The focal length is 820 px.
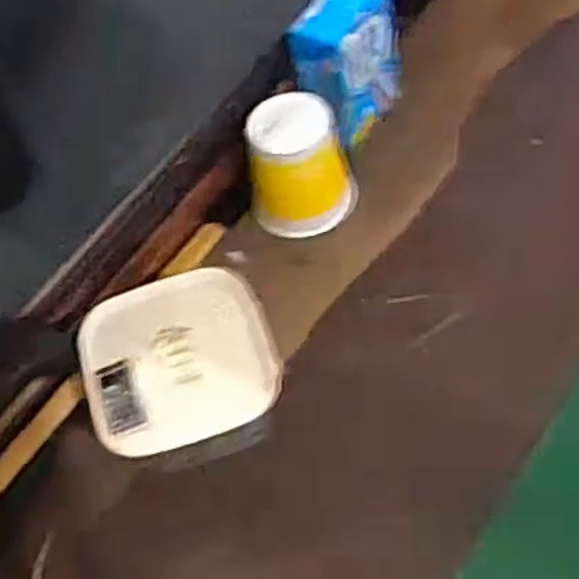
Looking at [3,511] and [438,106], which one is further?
[438,106]

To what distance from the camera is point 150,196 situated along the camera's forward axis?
52.4 cm

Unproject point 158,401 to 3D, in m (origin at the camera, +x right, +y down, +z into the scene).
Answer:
(-0.078, 0.067, 0.482)

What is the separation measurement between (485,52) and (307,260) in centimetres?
23.2

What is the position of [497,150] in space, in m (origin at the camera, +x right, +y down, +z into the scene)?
(0.149, -0.100, 0.621)

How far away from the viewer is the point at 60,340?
0.519m

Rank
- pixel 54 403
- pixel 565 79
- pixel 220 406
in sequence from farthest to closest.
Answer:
pixel 565 79 > pixel 54 403 > pixel 220 406

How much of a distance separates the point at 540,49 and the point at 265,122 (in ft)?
0.843

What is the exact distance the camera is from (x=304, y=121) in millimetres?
556

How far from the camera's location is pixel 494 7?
687 mm

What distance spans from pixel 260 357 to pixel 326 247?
0.134 metres

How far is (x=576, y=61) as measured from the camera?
66.3 centimetres

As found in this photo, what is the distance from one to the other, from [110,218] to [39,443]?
15.6cm

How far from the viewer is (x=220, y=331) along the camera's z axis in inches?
19.87

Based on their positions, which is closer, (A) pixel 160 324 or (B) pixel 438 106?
(A) pixel 160 324

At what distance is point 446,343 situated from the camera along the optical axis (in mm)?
534

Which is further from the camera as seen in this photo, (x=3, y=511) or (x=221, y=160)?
(x=221, y=160)

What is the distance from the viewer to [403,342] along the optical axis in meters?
0.547

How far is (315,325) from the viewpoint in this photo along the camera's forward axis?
56.7 centimetres

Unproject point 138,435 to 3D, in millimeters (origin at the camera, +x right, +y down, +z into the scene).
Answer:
(-89, 85, 470)

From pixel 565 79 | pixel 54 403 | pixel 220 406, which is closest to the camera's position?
pixel 220 406

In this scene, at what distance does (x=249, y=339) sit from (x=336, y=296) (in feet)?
0.320

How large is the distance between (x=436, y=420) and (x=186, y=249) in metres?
0.214
